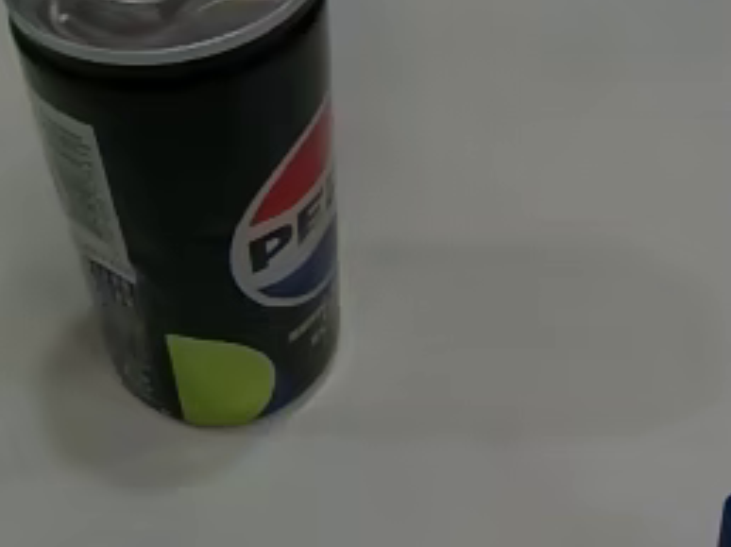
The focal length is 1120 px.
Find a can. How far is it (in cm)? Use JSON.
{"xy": [177, 145], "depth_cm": 17.4}
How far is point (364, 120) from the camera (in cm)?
30.0
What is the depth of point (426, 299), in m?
0.259
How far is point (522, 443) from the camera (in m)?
0.232
